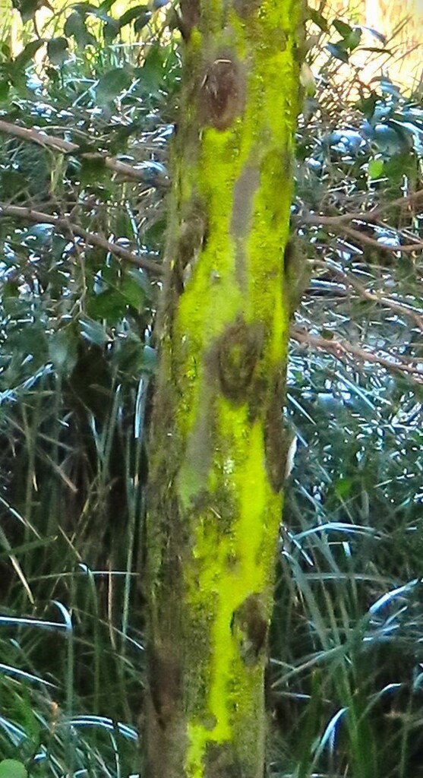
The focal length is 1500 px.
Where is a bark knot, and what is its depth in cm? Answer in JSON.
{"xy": [222, 92], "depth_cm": 169.0}
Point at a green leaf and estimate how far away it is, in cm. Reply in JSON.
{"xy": [153, 70], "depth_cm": 227.0}
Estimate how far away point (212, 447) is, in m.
1.698
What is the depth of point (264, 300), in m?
1.704
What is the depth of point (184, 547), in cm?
170.2
